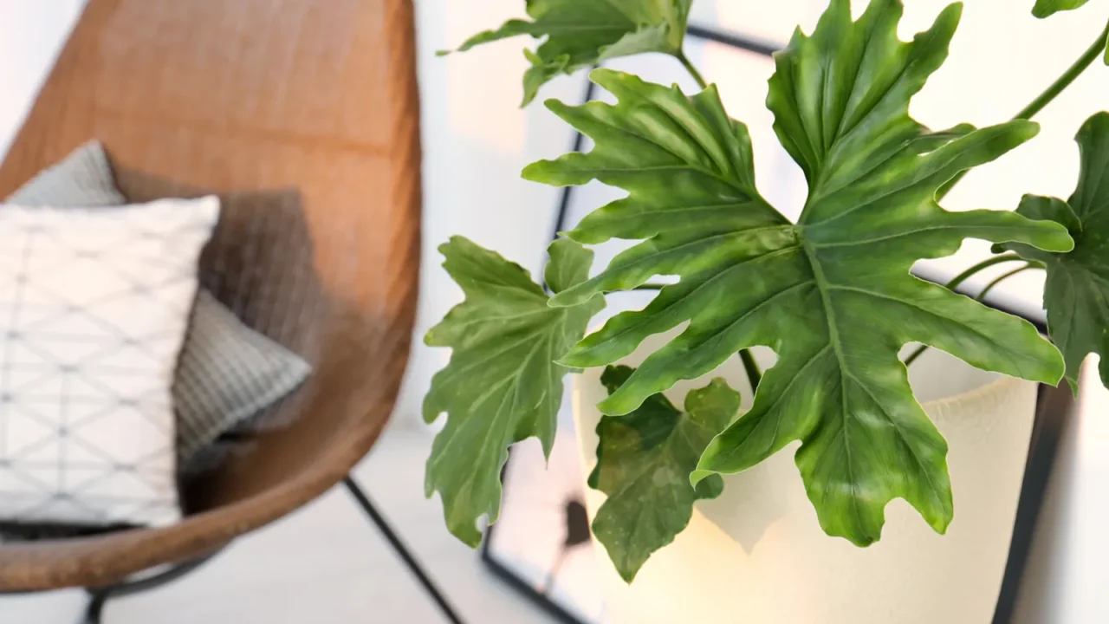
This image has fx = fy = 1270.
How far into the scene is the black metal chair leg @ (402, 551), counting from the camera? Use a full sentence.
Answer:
Along the camera's viewing axis, the black metal chair leg @ (402, 551) is 1.57m out.
